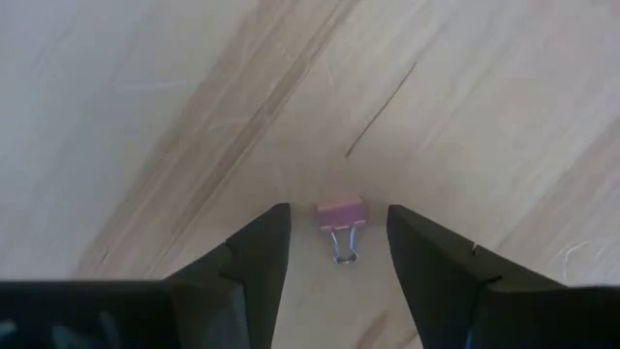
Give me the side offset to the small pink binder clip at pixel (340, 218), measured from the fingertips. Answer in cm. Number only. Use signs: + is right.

-0.1

